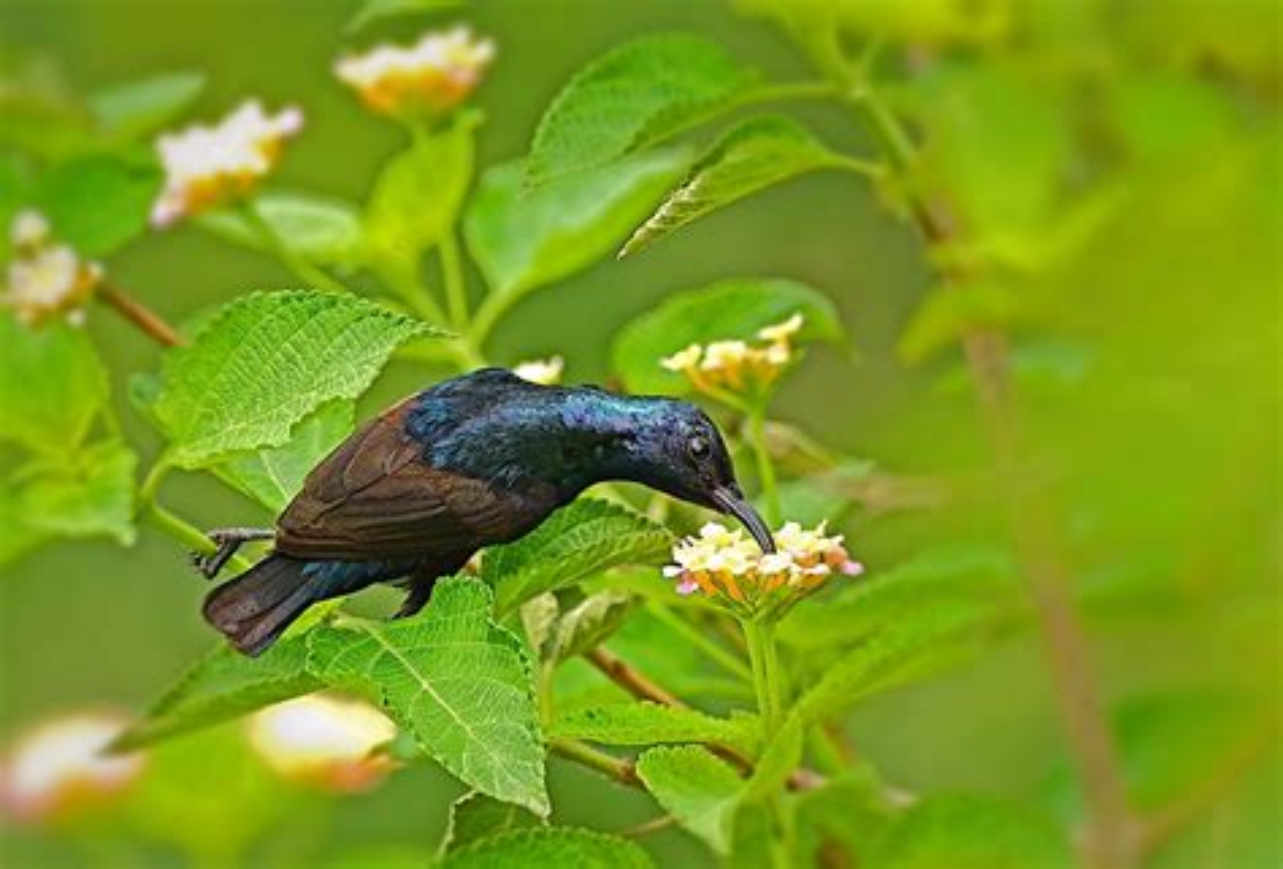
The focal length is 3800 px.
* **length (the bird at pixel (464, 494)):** 8.9 centimeters
